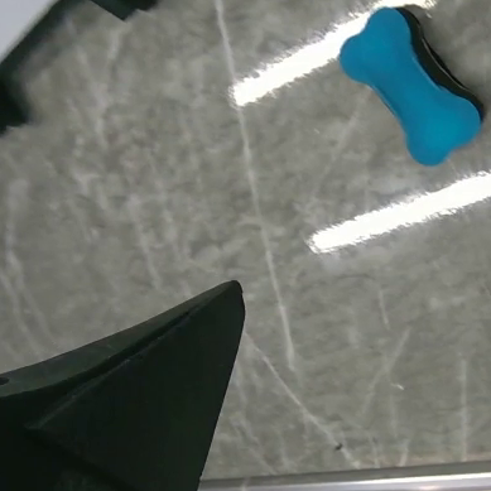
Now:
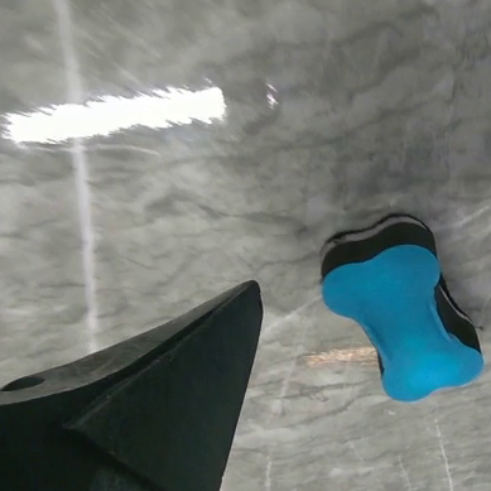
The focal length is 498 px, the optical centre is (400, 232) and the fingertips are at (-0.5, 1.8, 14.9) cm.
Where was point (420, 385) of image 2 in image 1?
[437, 144]
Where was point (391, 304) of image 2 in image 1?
[386, 62]
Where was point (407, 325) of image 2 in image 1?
[402, 78]
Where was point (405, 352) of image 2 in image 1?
[411, 107]
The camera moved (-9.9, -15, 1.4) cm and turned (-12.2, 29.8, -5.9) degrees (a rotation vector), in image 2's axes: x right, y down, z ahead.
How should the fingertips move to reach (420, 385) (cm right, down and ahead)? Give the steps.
In image 1: (437, 144)
Lens distortion: small
With the camera's turn undone = (437, 144) rotated by (12.2, -29.8, 5.9) degrees = (172, 1)
Disparity in y = 1 - 385 = -384 px
Pixels from centre = 1 - 232 = -231 px
Depth = (focal length * move down - pixels from centre * move ahead) / disparity = (498 * (-15) - (-231) * 1.4) / (-384) = (-7470 - (-323.4)) / (-384) = -7146.6 / (-384) = 18.6 cm
Right of the camera = (x - centre x) * depth / focal length = (420 - 400) * 18.6 / 498 = 0.7 cm
Down from the camera = (y - centre y) * depth / focal length = (385 - 232) * 18.6 / 498 = 5.7 cm
From the fingertips = (right, down, depth) - fingertips = (0.7, 5.7, 18.6) - (-0.5, 1.8, 14.9) = (1.2, 3.9, 3.7) cm
Is that point where the fingertips would close? no
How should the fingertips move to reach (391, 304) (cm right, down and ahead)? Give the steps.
In image 1: (386, 62)
Lens distortion: small
With the camera's turn undone = (386, 62) rotated by (12.2, -29.8, 5.9) degrees = (107, -130)
Disparity in y = -130 - 304 = -434 px
Pixels from centre = -130 - 232 = -362 px
Depth = (focal length * move down - pixels from centre * move ahead) / disparity = (498 * (-15) - (-362) * 1.4) / (-434) = (-7470 - (-506.8)) / (-434) = -6963.2 / (-434) = 16.0 cm
Right of the camera = (x - centre x) * depth / focal length = (391 - 400) * 16.0 / 498 = -0.3 cm
Down from the camera = (y - centre y) * depth / focal length = (304 - 232) * 16.0 / 498 = 2.3 cm
From the fingertips = (right, down, depth) - fingertips = (-0.3, 2.3, 16.0) - (-0.5, 1.8, 14.9) = (0.2, 0.5, 1.1) cm
Is that point where the fingertips would close? maybe
